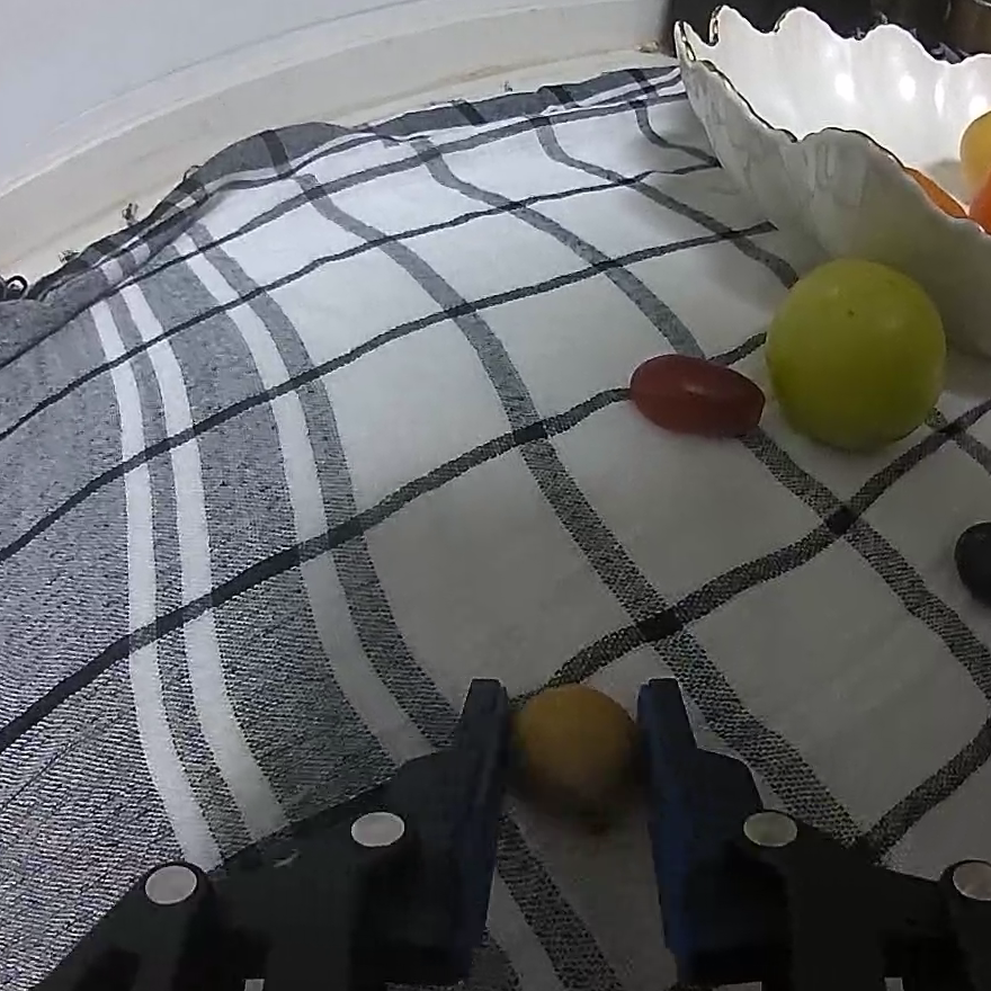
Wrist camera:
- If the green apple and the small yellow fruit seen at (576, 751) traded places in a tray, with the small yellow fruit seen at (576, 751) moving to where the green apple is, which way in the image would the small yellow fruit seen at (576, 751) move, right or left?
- Right
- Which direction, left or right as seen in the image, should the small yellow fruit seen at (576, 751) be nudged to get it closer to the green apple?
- Right
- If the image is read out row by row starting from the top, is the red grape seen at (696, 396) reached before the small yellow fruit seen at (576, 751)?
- Yes
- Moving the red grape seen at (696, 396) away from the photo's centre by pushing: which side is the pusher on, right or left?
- Left
